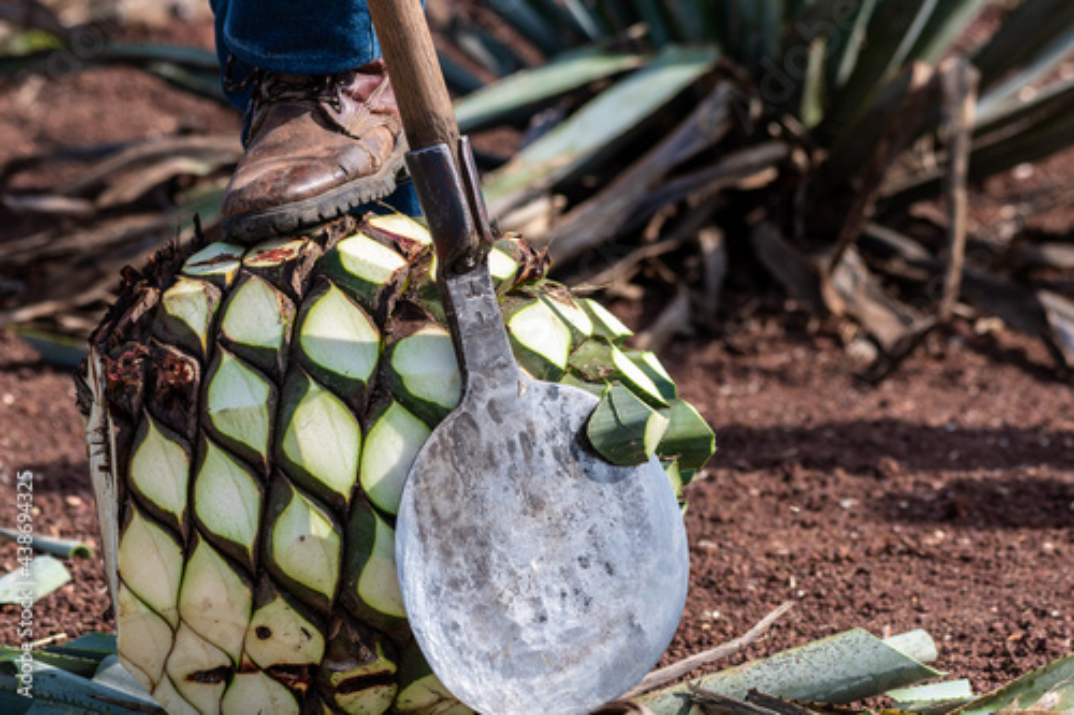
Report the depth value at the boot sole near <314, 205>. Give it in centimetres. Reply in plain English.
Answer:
The boot sole near <314, 205> lies at roughly 147 cm from the camera.
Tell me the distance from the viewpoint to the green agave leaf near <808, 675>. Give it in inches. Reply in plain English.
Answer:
The green agave leaf near <808, 675> appears at a camera distance of 56 in.
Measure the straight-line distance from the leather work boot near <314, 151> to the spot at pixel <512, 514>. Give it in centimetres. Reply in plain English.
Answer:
The spot at pixel <512, 514> lies at a distance from the leather work boot near <314, 151> of about 39 cm.
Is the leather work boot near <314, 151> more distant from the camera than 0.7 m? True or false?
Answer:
true
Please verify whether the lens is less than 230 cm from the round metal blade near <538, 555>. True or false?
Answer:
true
